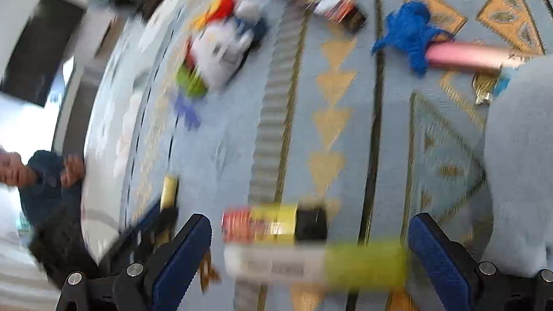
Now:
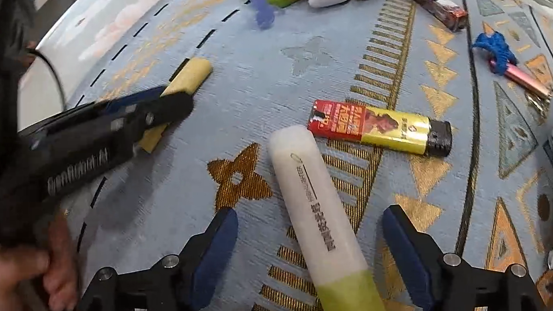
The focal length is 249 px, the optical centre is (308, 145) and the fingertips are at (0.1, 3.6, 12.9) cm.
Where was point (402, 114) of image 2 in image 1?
[279, 210]
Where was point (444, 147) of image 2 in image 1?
[316, 242]
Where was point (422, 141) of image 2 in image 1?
[289, 241]
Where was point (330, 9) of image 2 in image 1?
[231, 82]
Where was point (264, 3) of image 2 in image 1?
[186, 102]
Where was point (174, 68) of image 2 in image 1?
[161, 186]
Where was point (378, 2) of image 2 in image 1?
[270, 43]
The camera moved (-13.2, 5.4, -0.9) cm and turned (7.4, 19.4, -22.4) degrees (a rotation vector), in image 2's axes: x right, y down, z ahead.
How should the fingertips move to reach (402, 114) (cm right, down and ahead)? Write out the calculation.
Same point in image 1: (279, 210)
Lens distortion: small
With the camera's turn undone = (279, 210) rotated by (-7.4, -19.4, 22.4) degrees = (150, 219)
Parallax in x = 150 - 402 = -252 px
Pixels from centre = 150 - 308 = -158 px
Depth = (focal length × move right - pixels from centre × move ahead) / parallax = (249 × (-13.2) - (-158) × (-0.9)) / (-252) = (-3286.8 - 142.2) / (-252) = -3429 / (-252) = 13.6 cm
Right of the camera ≈ 5.5 cm
Down from the camera ≈ -1.8 cm
From the fingertips = (right, down, depth) - fingertips = (5.5, -1.8, 13.6) - (0.1, 3.6, 12.9) = (5.4, -5.4, 0.7) cm
Between the fingers? no
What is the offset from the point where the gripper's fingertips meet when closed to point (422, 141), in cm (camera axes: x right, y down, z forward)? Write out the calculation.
Same point in image 1: (289, 241)
Lens distortion: small
With the camera's turn undone = (289, 241) rotated by (-7.4, -19.4, 22.4) degrees = (145, 258)
Parallax in x = 145 - 422 = -277 px
Pixels from centre = 145 - 308 = -163 px
Depth = (focal length × move right - pixels from centre × move ahead) / parallax = (249 × (-13.2) - (-163) × (-0.9)) / (-277) = (-3286.8 - 146.7) / (-277) = -3433.5 / (-277) = 12.4 cm
Right of the camera ≈ 6.1 cm
Down from the camera ≈ -0.2 cm
From the fingertips = (right, down, depth) - fingertips = (6.1, -0.2, 12.4) - (0.1, 3.6, 12.9) = (6.0, -3.8, -0.5) cm
Between the fingers? no
